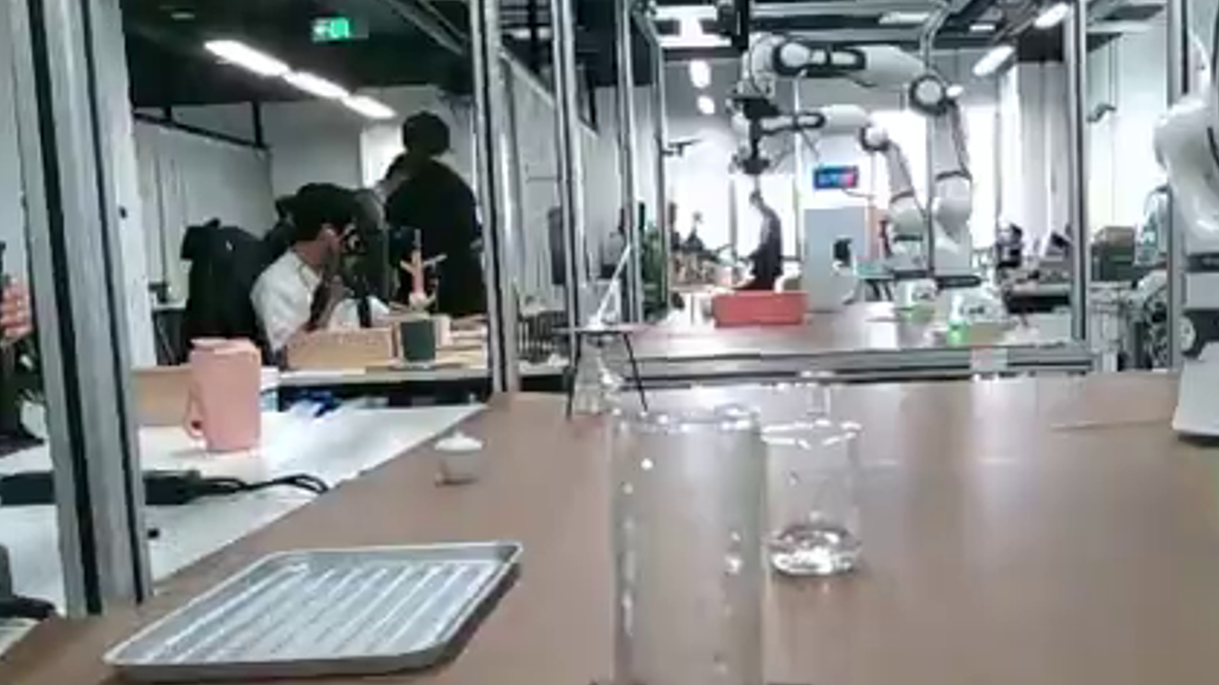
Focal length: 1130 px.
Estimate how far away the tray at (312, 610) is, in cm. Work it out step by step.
Actual span ≈ 20.5 cm
Edge pixels: (159, 620), (492, 604)
Apparent span = √((492 - 159)² + (620 - 604)²) = 333 px
Distance from the camera = focal length · actual span / apparent span = 1130 · 20.5 / 333 = 69.6 cm
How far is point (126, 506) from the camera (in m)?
0.749
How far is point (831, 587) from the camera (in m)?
0.753
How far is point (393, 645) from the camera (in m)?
0.660
